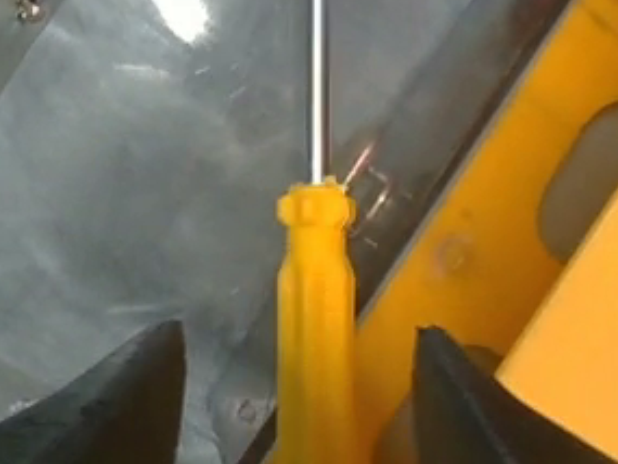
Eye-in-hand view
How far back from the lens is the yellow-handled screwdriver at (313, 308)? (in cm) 18.4 cm
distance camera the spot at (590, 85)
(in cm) 21.5 cm
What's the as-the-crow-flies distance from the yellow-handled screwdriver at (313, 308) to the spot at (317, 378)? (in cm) 1.5 cm
